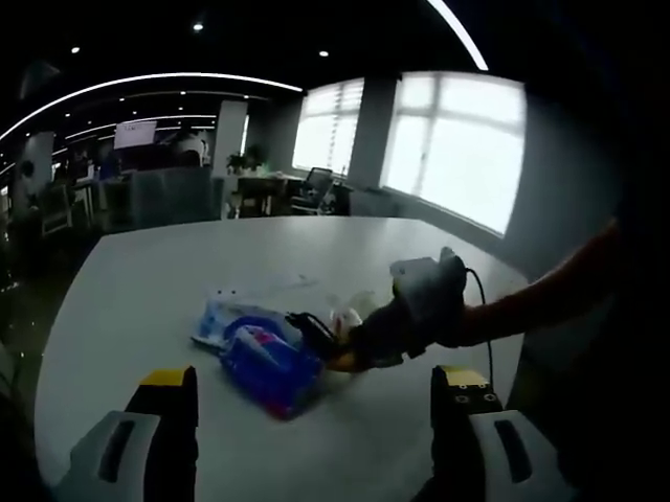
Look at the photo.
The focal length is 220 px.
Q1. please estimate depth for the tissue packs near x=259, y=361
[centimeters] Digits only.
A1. 29.3

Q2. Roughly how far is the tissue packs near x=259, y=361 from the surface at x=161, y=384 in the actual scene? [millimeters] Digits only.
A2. 240

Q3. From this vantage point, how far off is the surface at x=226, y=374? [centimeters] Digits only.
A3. 28.9

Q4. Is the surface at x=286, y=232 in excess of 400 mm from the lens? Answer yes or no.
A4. Yes

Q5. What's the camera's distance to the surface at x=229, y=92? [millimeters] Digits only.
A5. 3501

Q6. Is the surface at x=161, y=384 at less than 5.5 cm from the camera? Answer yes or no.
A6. No

